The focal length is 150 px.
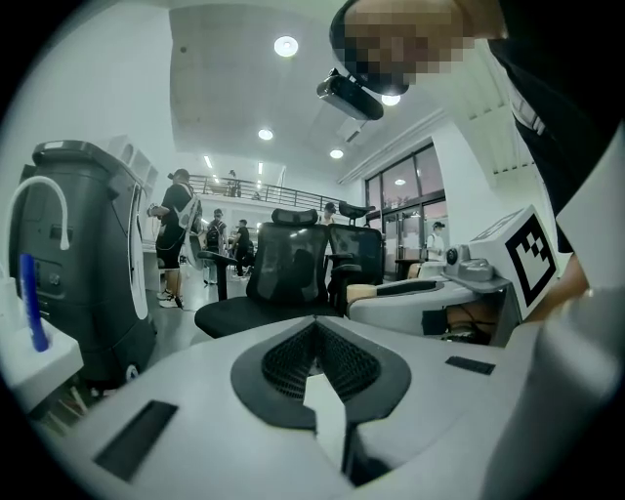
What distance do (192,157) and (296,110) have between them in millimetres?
5391

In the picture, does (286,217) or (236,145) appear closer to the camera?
(286,217)

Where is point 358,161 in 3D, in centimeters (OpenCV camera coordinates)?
(198.7, -373.4, 574.6)

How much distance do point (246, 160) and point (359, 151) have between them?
5163mm

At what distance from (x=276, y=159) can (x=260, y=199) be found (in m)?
2.197

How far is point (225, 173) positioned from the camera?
6.640 metres

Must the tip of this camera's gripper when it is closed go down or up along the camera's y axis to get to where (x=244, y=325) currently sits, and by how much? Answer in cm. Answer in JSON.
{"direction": "down", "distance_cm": 19.0}

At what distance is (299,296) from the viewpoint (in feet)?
2.876

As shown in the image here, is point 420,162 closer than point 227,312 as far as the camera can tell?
No

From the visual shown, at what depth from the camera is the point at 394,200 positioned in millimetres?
4945

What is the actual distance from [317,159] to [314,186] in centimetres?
127.1

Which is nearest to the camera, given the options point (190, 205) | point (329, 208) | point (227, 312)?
point (227, 312)

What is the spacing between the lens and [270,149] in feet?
18.595

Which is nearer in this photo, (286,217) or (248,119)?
(286,217)

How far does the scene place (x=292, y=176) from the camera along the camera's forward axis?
6.495 meters

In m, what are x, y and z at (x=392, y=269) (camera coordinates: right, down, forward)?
(2.828, 0.799, 4.883)

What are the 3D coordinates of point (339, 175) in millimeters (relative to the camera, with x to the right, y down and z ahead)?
(1364, -3772, 7212)

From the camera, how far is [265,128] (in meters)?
4.578

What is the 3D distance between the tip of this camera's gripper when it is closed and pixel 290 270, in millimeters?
845

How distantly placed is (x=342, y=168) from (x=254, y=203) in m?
4.648

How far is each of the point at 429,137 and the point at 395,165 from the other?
1747 mm

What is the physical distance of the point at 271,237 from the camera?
102.8 cm

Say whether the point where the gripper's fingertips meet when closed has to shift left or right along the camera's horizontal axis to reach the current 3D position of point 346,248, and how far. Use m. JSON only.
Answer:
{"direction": "right", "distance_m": 0.266}

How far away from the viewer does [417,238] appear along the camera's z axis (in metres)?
4.047

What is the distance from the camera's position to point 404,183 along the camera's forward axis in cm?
449.3

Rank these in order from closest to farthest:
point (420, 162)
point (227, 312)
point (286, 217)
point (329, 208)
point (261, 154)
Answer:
point (227, 312), point (286, 217), point (329, 208), point (420, 162), point (261, 154)

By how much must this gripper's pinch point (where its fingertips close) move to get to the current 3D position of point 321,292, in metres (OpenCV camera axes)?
(0.043, 0.223, 0.754)
